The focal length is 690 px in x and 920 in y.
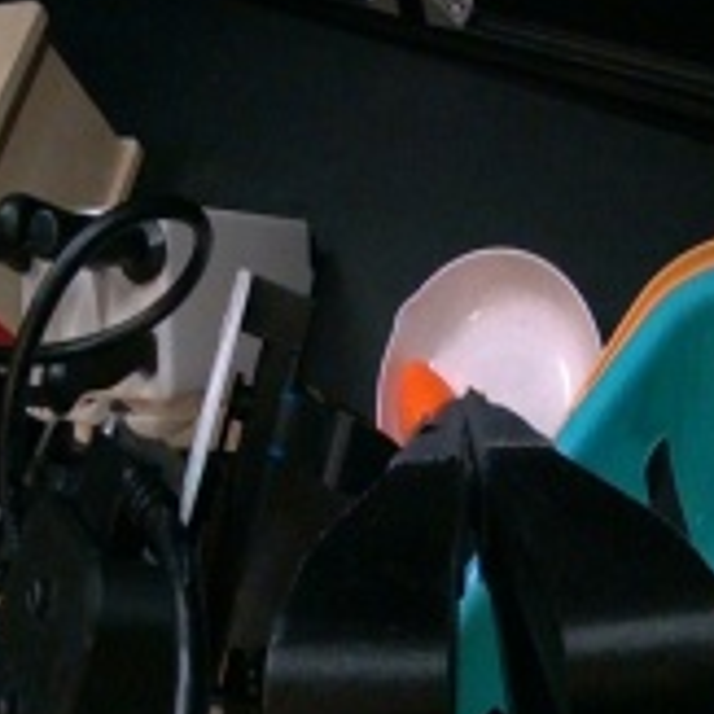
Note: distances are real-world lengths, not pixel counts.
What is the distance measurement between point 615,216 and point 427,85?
15.5 cm

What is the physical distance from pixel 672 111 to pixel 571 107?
0.062 m

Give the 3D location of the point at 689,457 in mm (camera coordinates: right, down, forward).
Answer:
(131, 30, 259)

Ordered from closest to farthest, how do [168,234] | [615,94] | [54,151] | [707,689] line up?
[707,689] < [168,234] < [615,94] < [54,151]

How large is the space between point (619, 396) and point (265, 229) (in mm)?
227

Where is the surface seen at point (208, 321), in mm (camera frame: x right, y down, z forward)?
(-70, -13, 338)

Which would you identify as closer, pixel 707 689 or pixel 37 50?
pixel 707 689

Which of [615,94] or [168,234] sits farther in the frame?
[615,94]

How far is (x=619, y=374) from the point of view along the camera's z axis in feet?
0.715

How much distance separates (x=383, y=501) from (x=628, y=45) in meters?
0.368

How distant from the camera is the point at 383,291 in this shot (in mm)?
419

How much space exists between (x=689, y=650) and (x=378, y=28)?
469mm

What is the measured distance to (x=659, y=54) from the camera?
1.263ft

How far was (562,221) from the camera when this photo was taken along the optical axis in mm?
389

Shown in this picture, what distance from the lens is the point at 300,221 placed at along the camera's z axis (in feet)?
1.396

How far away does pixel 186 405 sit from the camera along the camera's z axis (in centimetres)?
32.5

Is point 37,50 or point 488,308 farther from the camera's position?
point 37,50

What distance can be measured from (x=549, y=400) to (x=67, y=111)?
357 mm

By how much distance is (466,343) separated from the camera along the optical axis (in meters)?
0.370

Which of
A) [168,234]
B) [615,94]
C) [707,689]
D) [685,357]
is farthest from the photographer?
[615,94]

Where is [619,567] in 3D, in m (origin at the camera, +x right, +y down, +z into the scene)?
(0.031, 0.019, 0.078)

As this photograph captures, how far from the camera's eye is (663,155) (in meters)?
0.379

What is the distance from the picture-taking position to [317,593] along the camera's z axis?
8.1cm
